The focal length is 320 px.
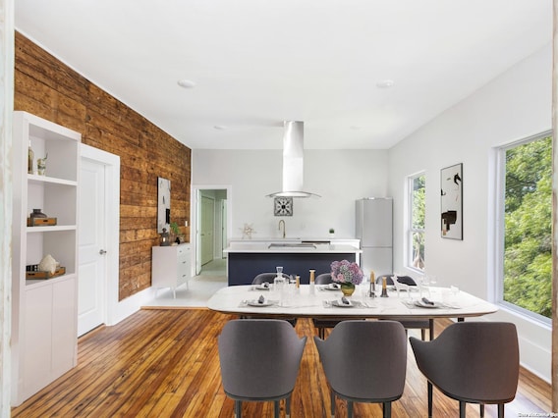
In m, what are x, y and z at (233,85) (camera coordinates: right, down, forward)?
(-0.49, -1.34, 3.51)

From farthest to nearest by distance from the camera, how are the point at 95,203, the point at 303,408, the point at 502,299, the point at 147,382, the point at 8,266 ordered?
1. the point at 95,203
2. the point at 502,299
3. the point at 147,382
4. the point at 303,408
5. the point at 8,266

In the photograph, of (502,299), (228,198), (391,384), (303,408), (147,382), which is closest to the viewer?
(391,384)

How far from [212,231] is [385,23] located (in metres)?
8.24

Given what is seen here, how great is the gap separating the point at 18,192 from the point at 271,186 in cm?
504

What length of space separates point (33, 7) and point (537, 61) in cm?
387

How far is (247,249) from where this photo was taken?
4520mm

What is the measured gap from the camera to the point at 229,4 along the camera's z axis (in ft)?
7.12

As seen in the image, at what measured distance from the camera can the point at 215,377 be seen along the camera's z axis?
2.64 metres

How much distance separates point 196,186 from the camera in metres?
6.97

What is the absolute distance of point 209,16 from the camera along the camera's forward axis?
2.30 metres

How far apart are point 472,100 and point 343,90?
1.46 meters

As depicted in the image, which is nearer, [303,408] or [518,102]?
[303,408]

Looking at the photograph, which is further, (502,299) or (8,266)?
(502,299)

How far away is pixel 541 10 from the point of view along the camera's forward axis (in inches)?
84.3

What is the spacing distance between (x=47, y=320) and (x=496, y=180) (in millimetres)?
4208

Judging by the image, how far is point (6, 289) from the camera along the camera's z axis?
695mm

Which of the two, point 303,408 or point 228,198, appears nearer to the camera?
point 303,408

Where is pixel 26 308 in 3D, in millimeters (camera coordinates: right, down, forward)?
(-1749, 690, 2279)

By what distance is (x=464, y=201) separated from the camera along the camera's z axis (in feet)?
12.1

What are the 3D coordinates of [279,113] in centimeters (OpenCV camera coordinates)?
(1, -132, 444)

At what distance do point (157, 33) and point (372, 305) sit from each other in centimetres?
261

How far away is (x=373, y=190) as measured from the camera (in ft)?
22.7
